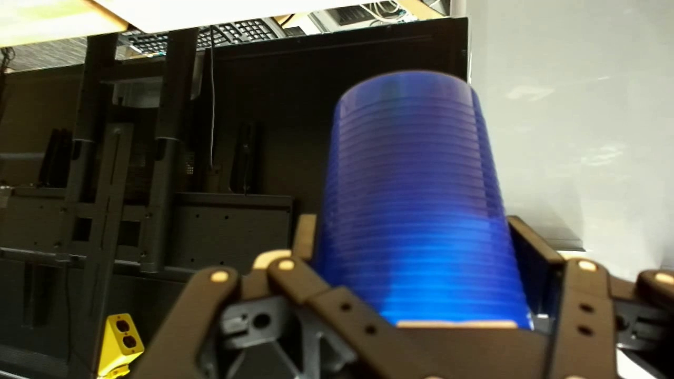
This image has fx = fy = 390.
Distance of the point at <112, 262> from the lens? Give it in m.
Around 0.809 m.
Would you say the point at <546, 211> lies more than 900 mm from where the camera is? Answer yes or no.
Yes.
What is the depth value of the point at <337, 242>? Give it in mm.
Around 133 mm.
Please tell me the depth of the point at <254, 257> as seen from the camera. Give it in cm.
Around 74.3 cm.
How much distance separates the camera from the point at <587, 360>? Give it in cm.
Around 7.3 cm.
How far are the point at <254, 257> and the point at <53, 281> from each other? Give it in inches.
Around 22.9 in.
